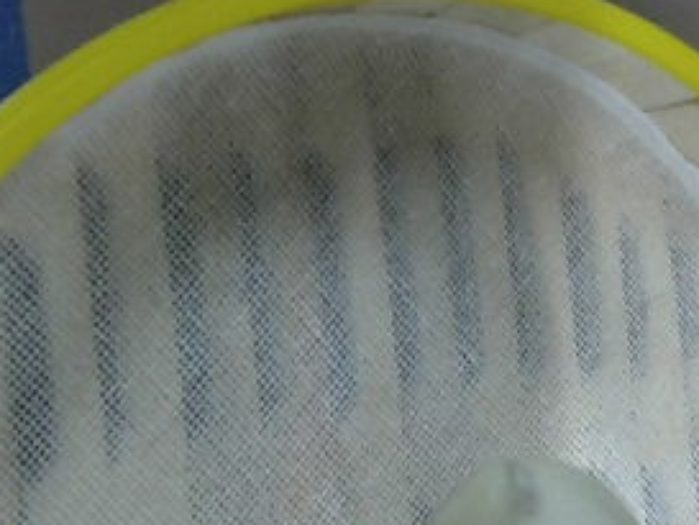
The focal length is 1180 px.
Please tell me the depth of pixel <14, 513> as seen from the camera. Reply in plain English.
The camera sees pixel <14, 513> at a depth of 8.2 inches.
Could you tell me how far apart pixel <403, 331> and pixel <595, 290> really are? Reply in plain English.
Straight-line distance, pixel <403, 331> to pixel <595, 290>: 1.8 inches.
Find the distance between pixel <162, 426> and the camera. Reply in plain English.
From the lens, pixel <162, 426> is about 8.6 inches away.
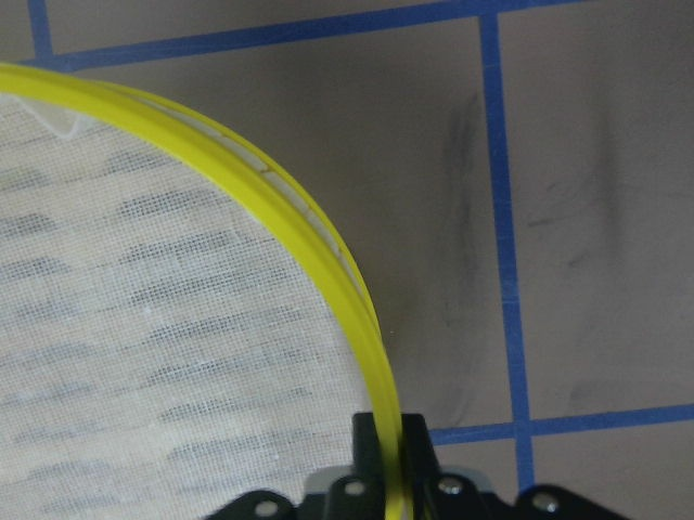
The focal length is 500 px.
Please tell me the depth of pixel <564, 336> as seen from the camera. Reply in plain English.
The camera sees pixel <564, 336> at a depth of 11.2 inches.
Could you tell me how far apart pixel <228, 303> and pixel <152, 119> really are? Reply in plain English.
Straight-line distance, pixel <228, 303> to pixel <152, 119>: 2.6 inches.
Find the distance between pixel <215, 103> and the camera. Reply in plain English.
From the lens, pixel <215, 103> is about 10.8 inches away.
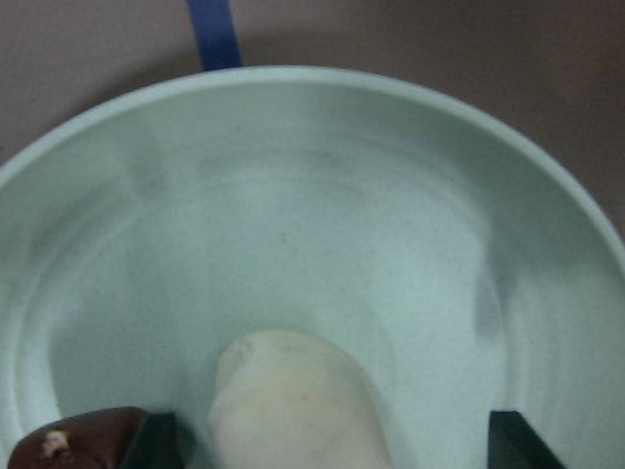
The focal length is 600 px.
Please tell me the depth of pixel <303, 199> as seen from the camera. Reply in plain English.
The camera sees pixel <303, 199> at a depth of 6.2 inches.
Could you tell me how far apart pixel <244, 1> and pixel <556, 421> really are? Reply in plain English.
Straight-line distance, pixel <244, 1> to pixel <556, 421>: 5.8 inches.
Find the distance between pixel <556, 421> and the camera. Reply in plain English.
From the lens, pixel <556, 421> is about 7.2 inches away.
